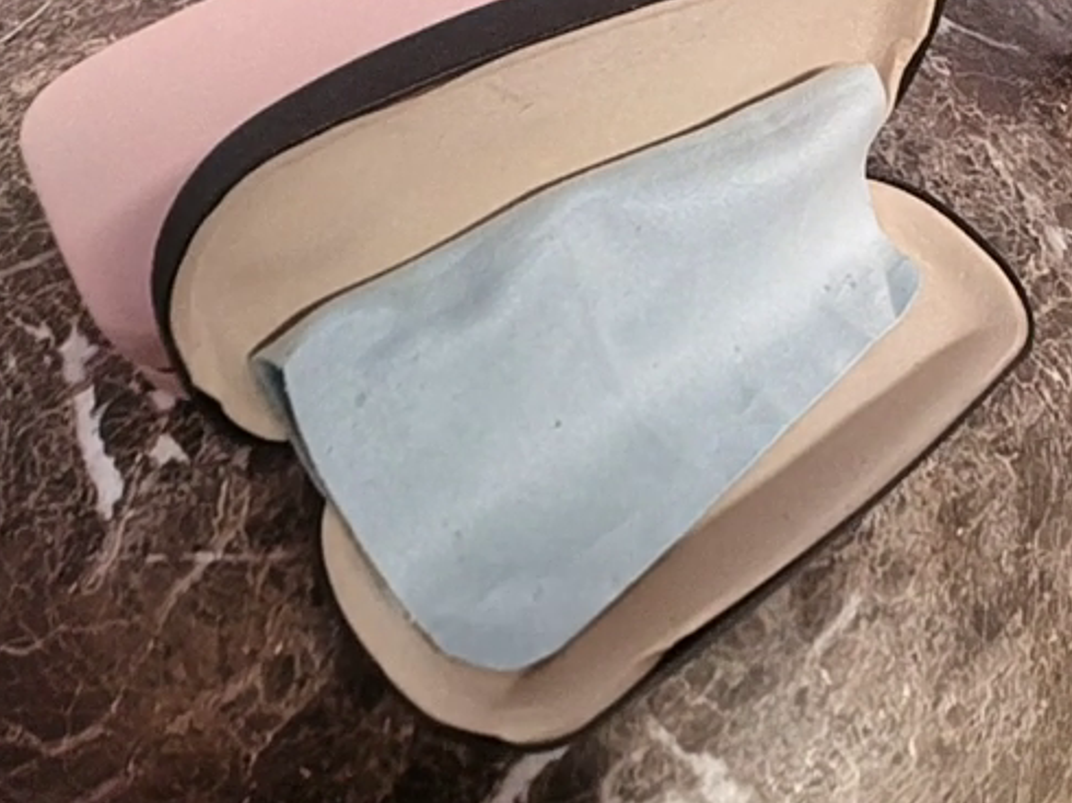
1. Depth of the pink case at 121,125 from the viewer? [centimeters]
10.6cm, roughly.
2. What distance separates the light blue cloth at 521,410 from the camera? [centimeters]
Somewhere near 12.1cm.
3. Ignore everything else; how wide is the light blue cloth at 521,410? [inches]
2.5in
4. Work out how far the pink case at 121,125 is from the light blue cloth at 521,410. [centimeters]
They're about 8.8cm apart.
